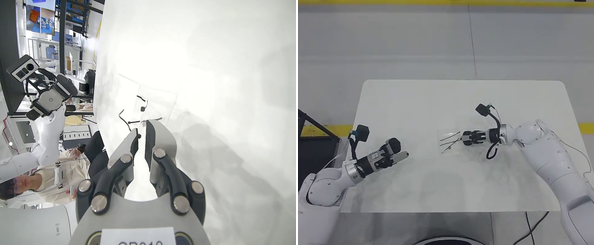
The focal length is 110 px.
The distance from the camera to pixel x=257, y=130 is 7.9 cm.
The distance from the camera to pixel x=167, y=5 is 14.7 cm.
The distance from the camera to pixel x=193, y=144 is 12.5 cm.
